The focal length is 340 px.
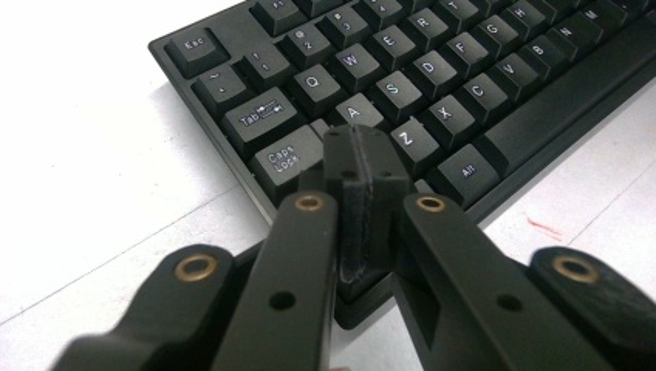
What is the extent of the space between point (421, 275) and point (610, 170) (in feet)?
0.40

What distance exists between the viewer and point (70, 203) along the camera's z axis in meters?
0.12

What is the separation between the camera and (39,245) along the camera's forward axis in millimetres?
111

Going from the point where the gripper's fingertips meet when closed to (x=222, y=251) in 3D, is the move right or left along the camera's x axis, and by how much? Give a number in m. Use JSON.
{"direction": "left", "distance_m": 0.026}

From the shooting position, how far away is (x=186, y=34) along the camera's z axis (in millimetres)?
127

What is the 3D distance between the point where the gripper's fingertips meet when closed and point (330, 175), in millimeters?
24

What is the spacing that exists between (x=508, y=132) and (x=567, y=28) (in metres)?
0.07

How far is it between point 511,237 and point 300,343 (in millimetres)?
106

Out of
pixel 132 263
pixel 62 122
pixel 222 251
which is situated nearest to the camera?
pixel 222 251

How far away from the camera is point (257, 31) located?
13.4cm

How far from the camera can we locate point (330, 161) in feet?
0.29

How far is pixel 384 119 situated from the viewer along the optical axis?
11.8 centimetres

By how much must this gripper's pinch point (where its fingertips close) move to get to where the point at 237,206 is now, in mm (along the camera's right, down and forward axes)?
(-38, 12, 15)

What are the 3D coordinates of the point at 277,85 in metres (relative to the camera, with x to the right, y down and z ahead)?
(-0.019, -0.037, 0.125)

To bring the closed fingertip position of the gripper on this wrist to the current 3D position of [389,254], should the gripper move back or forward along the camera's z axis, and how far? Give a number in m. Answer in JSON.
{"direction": "back", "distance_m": 0.018}

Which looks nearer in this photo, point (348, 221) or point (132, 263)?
point (348, 221)

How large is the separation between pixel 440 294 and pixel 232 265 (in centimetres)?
3.9

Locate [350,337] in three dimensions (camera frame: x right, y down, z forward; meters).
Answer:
(0.007, 0.048, 0.106)

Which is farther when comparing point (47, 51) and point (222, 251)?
point (47, 51)

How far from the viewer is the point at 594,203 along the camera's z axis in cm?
13.3

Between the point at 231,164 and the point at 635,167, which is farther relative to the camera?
the point at 635,167

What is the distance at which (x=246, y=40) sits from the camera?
0.432 ft

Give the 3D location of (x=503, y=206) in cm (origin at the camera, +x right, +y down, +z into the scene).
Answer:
(6.8, 0.8, 12.9)

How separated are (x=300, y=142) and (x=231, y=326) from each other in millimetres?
73

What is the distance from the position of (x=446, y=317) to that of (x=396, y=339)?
0.176ft

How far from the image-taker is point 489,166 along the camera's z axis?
11.5cm

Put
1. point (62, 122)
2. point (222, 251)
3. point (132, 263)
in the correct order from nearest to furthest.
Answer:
1. point (222, 251)
2. point (132, 263)
3. point (62, 122)
